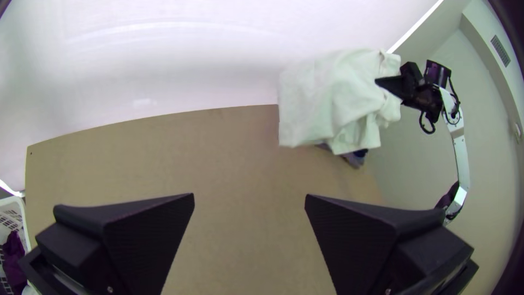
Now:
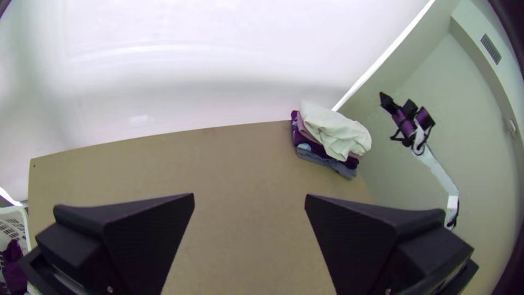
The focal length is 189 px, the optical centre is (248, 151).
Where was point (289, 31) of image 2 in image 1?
[301, 14]
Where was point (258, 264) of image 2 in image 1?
[262, 255]
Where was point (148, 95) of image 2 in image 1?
[151, 76]
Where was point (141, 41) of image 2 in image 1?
[144, 19]
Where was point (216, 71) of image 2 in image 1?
[224, 52]
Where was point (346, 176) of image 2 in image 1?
[354, 164]
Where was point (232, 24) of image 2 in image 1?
[242, 3]
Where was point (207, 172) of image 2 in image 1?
[211, 157]
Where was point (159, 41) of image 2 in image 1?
[163, 18]
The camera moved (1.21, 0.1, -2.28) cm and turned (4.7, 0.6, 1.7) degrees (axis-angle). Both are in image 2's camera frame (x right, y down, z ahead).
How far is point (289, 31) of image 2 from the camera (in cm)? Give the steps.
Match in image 1: (301, 14)
Lens distortion: too large to triangulate
Estimated depth ≈ 42.5 cm
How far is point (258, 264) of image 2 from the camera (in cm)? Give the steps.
Match in image 1: (262, 255)
Lens distortion: too large to triangulate
Estimated depth ≈ 40.2 cm
